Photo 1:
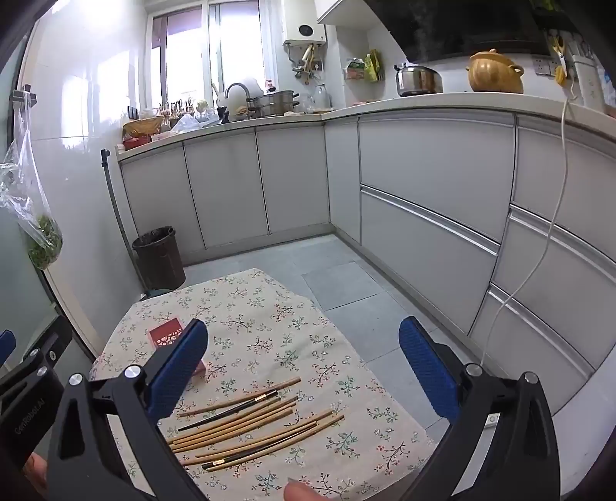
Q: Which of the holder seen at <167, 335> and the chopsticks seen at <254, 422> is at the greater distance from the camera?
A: holder
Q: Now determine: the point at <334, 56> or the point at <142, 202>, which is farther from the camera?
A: point at <334, 56>
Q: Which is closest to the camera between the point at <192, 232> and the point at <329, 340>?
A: point at <329, 340>
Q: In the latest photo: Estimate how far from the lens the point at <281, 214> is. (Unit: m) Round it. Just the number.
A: 1.42
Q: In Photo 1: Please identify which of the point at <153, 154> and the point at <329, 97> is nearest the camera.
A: point at <153, 154>
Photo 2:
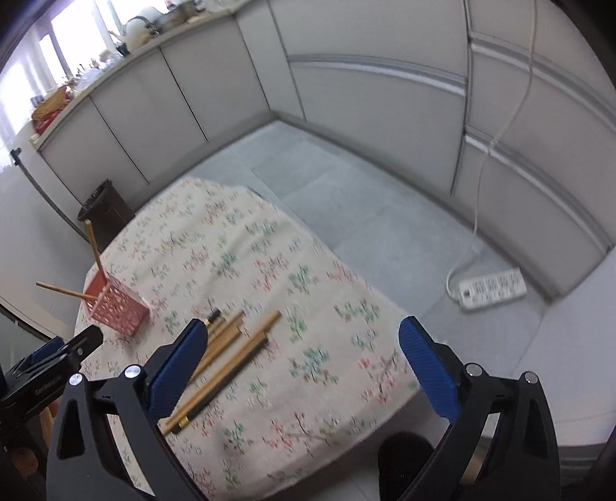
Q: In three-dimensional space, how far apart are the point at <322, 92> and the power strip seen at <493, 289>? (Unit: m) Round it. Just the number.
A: 0.84
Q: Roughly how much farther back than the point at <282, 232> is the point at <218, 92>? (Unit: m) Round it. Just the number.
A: 0.61
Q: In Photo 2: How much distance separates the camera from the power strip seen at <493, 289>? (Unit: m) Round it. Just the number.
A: 0.43
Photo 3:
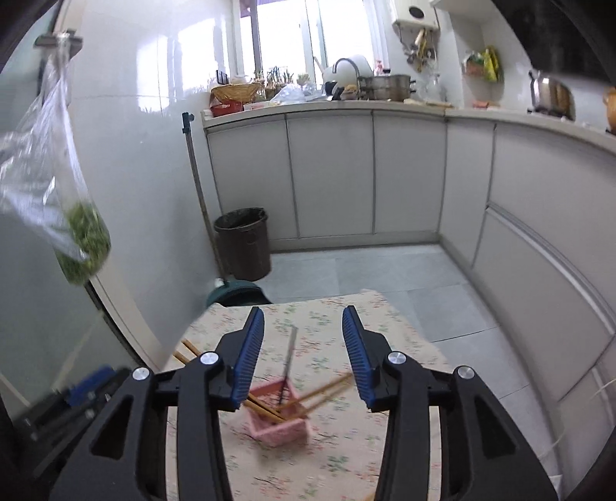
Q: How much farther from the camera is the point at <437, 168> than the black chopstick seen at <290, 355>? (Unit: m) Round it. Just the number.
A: 0.59
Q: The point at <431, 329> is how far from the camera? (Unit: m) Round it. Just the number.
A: 0.76
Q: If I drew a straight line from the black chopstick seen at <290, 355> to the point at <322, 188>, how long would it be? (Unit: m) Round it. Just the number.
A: 0.88
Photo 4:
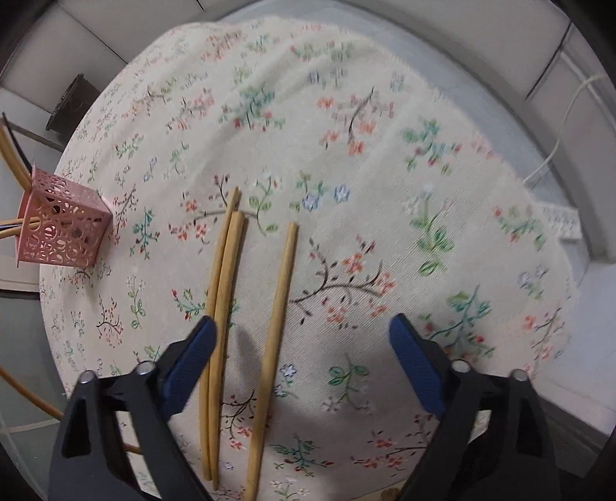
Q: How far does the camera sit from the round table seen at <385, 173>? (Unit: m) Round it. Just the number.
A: 0.13
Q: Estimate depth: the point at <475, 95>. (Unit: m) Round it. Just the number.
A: 0.12
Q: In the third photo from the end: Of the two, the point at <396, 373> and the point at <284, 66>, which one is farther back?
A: point at <284, 66>
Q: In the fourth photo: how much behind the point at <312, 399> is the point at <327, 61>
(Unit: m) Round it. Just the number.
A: 0.02
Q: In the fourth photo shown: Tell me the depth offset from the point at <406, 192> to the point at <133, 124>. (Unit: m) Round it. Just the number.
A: 0.06
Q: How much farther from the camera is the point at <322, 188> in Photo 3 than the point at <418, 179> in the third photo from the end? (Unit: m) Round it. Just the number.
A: 0.49
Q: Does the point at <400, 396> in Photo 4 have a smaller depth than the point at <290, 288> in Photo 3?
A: Yes
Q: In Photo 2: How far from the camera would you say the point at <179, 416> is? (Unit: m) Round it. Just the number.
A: 0.23
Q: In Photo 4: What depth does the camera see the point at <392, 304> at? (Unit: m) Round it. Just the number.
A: 0.12
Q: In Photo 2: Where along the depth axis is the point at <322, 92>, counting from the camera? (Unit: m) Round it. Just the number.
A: 0.73
